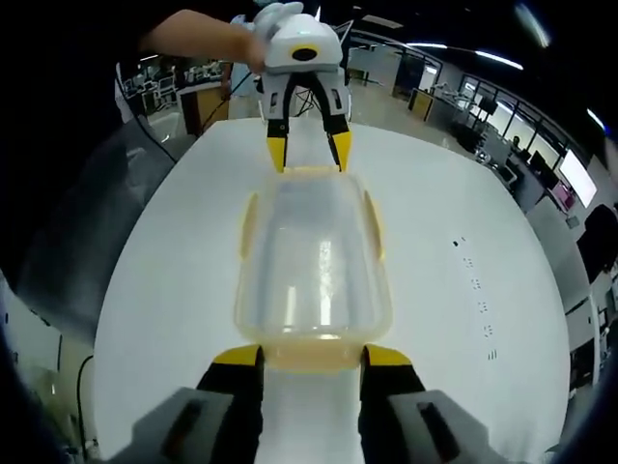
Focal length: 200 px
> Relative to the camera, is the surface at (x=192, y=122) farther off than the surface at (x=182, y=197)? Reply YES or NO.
YES
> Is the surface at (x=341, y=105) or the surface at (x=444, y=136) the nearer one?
surface at (x=341, y=105)
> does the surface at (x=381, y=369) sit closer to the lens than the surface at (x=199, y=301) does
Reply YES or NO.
YES
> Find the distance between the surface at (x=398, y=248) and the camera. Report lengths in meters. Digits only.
0.287
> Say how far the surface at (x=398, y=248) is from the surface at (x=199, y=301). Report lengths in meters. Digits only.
0.283
